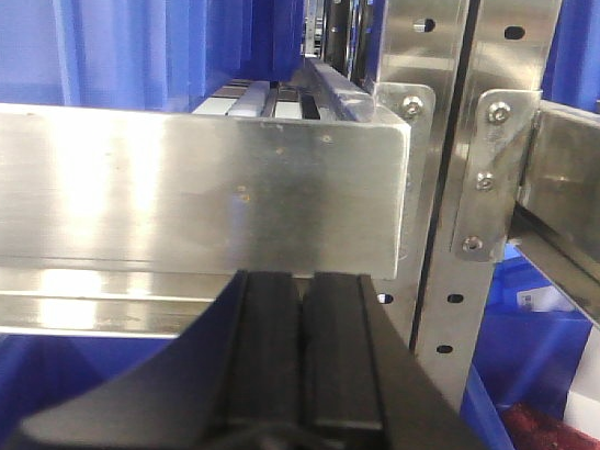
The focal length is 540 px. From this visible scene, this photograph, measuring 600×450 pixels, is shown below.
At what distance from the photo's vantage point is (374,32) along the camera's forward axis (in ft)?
1.091

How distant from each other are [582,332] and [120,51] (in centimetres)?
88.3

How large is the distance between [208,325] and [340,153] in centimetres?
13.9

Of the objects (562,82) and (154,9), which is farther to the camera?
(562,82)

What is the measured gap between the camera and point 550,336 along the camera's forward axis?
89.7cm

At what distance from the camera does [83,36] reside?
0.221m

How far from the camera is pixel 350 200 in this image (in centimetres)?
22.2

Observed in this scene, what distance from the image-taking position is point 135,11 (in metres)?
0.222

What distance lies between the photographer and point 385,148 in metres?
0.217

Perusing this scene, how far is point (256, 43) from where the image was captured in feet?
1.993

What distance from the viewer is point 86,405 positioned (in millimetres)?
65

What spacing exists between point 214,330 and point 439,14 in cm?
27.6

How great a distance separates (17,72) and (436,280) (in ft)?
0.979

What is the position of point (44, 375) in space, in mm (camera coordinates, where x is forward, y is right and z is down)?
(816, -378, 223)

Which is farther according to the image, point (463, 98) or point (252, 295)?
point (463, 98)

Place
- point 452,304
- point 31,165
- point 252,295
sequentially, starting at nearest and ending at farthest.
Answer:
point 252,295
point 31,165
point 452,304

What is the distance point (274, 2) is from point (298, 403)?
1.980ft

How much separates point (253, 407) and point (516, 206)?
33.3 centimetres

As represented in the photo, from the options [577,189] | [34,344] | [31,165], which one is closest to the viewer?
[31,165]

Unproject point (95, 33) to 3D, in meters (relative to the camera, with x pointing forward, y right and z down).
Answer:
(0.221, -0.085, -0.080)

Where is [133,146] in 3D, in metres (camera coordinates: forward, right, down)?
(0.212, -0.066, -0.031)

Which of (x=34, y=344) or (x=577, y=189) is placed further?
(x=34, y=344)

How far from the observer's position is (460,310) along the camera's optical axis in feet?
1.367
